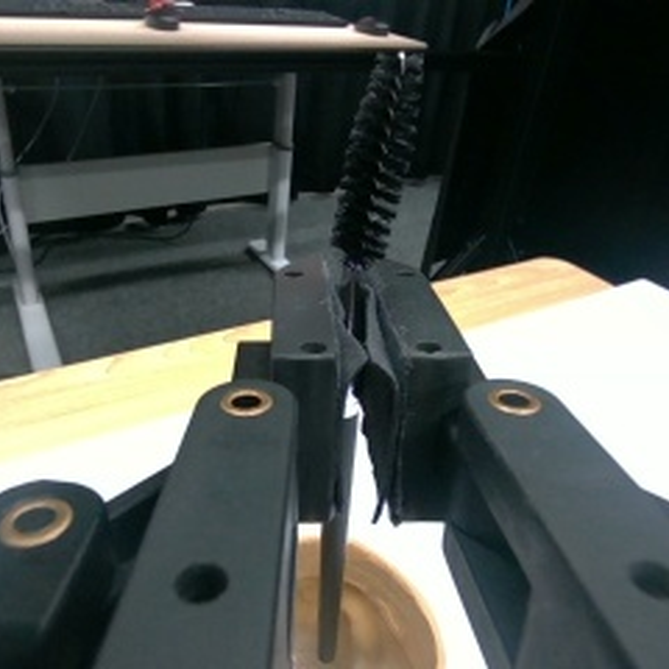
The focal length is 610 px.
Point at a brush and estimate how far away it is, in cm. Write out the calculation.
Pixel: (374, 143)
Edges: (350, 266), (403, 55)
Apparent size = sqrt((403 - 350)^2 + (266 - 55)^2) = 218 px
Real size: about 3.8 cm
Distance from the camera = focal length * real size / apparent size = 610 * 3.8 / 218 = 10.6 cm
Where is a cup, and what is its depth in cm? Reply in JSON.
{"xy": [380, 628], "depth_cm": 18.8}
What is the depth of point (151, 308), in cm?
170.9
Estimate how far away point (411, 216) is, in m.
2.473
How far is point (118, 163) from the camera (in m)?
1.611
